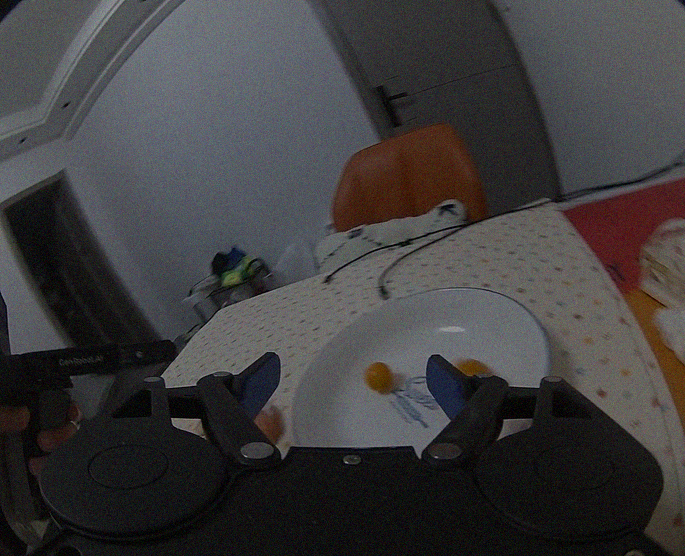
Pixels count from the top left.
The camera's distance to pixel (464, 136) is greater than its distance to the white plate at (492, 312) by 1.17m.
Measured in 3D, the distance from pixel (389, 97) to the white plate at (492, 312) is 1.49m.
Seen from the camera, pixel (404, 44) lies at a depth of 1.24m.
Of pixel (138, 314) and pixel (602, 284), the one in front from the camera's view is pixel (602, 284).
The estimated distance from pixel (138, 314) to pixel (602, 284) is 2.97m.
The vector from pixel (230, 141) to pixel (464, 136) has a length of 1.31m.
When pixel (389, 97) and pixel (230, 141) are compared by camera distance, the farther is pixel (230, 141).
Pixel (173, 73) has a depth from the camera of 1.47m.
